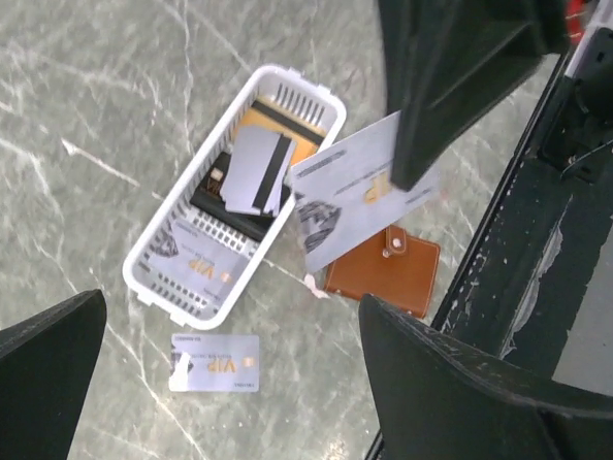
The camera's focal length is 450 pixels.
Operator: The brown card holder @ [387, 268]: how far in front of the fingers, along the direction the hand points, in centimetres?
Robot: ~19.0 cm
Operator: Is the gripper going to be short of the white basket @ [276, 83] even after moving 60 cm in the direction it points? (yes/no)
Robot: no
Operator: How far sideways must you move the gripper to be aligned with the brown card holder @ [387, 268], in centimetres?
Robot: right 14.4 cm
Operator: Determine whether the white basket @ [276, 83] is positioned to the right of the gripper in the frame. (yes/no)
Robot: yes
